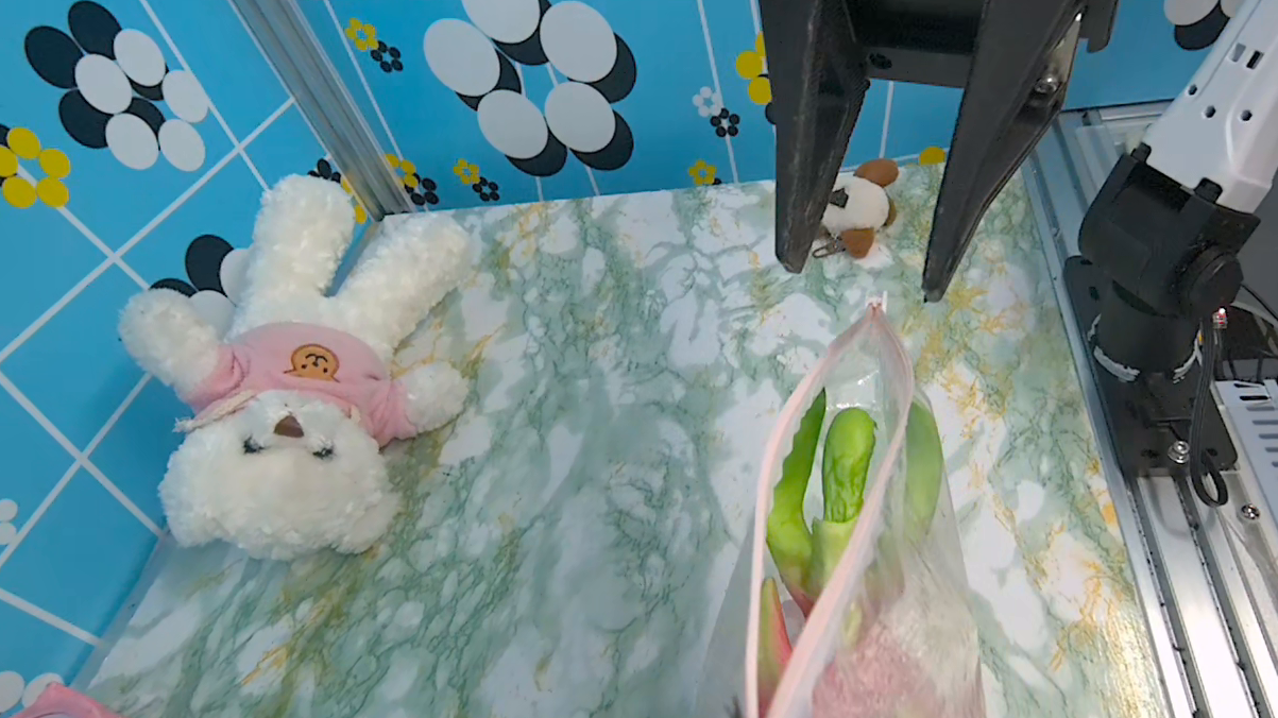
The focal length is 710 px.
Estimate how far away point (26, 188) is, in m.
0.510
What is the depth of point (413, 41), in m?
0.741
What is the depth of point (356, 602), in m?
0.508
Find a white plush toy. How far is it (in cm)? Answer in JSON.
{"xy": [273, 481], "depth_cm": 48.2}
